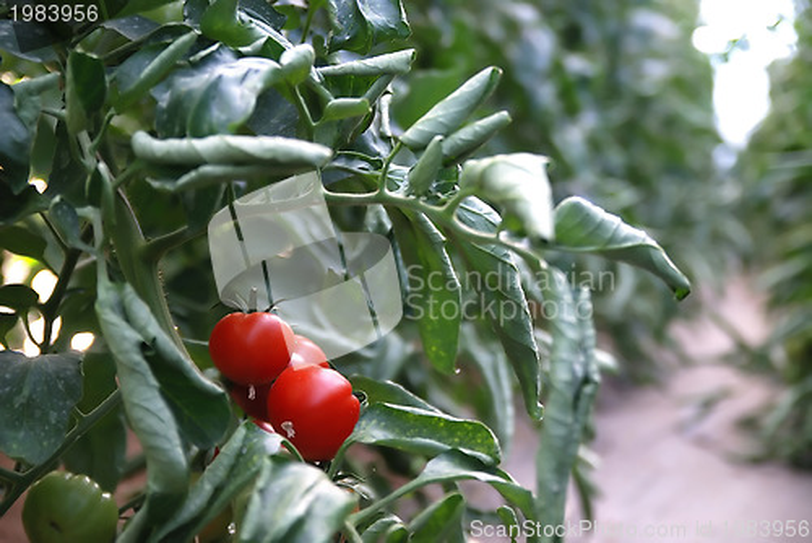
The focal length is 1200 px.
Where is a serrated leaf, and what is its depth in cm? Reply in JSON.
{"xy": [565, 392], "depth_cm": 56.4}
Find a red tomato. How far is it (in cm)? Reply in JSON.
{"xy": [314, 410], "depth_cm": 64.5}
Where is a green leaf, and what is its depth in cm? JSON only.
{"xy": [145, 413], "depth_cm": 55.3}
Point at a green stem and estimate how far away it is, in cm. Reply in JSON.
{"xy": [437, 218], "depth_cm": 62.2}
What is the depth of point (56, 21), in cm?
66.2
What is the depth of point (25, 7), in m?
0.661
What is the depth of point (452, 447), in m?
0.647
